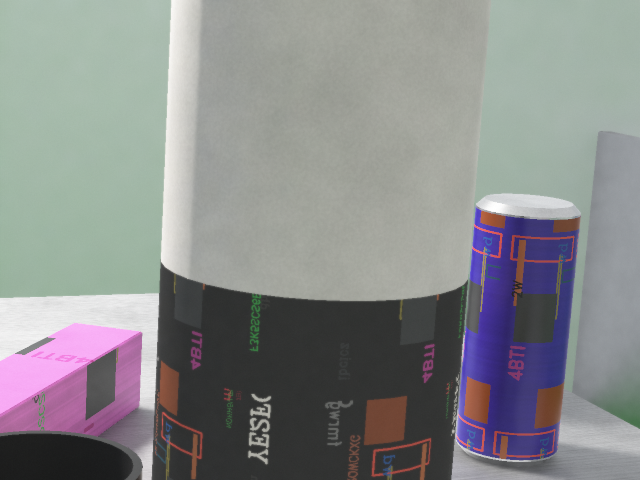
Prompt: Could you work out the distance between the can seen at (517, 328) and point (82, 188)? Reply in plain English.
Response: They're about 2.60 m apart.

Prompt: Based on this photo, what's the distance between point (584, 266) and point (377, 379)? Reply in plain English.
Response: Somewhere around 3.08 m.

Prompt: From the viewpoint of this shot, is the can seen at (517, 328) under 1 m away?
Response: yes

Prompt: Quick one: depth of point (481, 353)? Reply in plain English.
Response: Its depth is about 0.68 m.

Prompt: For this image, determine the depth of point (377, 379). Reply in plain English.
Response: It's 0.35 m away.

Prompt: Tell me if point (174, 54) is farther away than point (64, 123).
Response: no

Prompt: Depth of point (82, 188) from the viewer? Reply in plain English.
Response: 3.18 m or so.

